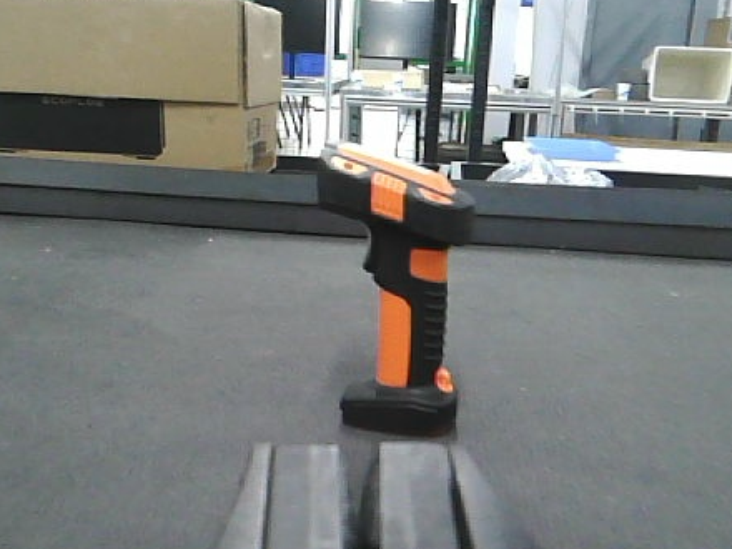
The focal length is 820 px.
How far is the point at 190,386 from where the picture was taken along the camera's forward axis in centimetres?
59.8

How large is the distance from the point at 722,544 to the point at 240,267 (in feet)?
1.997

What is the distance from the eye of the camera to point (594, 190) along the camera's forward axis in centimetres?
99.8

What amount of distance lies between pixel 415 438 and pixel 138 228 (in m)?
0.674

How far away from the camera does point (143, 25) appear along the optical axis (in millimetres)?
1030

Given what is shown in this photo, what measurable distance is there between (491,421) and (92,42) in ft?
2.478

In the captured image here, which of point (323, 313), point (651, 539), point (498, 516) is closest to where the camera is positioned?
point (498, 516)

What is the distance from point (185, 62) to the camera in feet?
3.413

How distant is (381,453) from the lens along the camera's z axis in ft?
0.356

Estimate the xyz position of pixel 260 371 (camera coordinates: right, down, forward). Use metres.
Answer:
(-0.081, 0.075, 0.630)

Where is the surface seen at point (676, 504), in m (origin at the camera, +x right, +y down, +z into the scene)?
(0.173, 0.129, 0.463)

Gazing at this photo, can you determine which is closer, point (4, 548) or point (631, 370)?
point (4, 548)

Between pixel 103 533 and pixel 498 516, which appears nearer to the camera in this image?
pixel 498 516

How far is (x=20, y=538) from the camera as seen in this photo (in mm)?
409

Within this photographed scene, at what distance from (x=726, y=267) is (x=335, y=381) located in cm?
59.5

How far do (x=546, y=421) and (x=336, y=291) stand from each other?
1.064 ft

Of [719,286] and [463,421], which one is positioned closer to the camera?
[463,421]

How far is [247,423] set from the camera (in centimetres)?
54.3

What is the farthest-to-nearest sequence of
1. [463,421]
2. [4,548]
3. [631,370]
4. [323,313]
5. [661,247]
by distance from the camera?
[661,247], [323,313], [631,370], [463,421], [4,548]

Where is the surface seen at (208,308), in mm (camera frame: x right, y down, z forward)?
(-147, 32, 769)

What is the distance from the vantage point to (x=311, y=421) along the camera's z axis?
55.0cm

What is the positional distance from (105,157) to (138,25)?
0.579ft

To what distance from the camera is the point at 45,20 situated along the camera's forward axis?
103.4 cm
